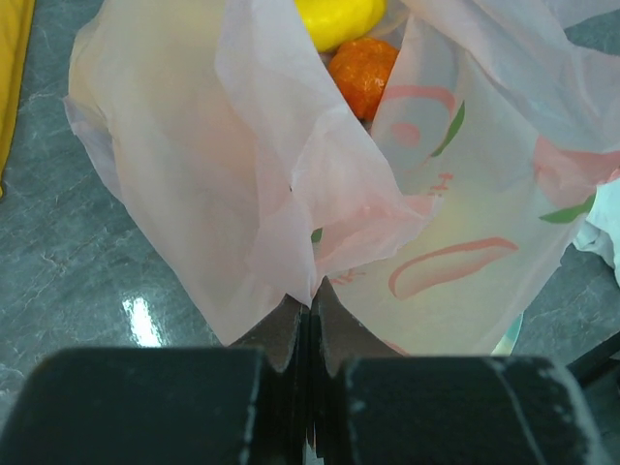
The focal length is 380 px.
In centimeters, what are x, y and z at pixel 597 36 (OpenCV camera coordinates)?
(39.3, -27.5, 52.4)

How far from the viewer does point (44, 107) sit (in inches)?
12.09

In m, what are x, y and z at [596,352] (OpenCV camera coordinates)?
(0.360, 0.152, 0.482)

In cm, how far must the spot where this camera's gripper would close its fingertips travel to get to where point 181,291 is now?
21.5

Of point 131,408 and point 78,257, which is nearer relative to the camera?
point 131,408

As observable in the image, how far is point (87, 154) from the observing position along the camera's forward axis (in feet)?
1.032

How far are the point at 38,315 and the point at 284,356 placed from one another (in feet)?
1.016

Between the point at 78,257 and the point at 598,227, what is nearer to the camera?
the point at 78,257

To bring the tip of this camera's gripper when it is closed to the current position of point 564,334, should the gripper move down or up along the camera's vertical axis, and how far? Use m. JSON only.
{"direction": "down", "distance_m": 0.106}

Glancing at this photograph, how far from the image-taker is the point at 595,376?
47.7 centimetres

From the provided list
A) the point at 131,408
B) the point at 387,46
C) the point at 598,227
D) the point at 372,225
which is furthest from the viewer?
the point at 598,227

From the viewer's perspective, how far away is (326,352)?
3.01 inches

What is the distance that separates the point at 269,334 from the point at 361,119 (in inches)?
11.89

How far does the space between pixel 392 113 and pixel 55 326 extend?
0.327 metres

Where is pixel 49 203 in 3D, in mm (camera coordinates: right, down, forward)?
(-215, -24, 303)

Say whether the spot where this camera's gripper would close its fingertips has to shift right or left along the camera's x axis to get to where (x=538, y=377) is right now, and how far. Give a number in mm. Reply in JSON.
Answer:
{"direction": "right", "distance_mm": 21}

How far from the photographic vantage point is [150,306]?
32.1 centimetres

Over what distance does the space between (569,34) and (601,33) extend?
6.0 centimetres

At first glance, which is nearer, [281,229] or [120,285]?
[281,229]

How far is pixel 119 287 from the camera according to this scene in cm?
31.5

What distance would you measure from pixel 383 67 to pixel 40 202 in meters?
0.309

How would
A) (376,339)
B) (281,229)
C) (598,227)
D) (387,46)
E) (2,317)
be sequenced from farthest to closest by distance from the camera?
(598,227)
(387,46)
(2,317)
(281,229)
(376,339)

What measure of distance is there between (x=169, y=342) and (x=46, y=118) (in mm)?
210

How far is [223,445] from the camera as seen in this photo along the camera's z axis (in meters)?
0.029

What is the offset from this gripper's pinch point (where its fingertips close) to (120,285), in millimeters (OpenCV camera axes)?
(-161, 24, 166)

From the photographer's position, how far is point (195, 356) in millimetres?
34

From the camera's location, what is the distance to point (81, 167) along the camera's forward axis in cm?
31.3
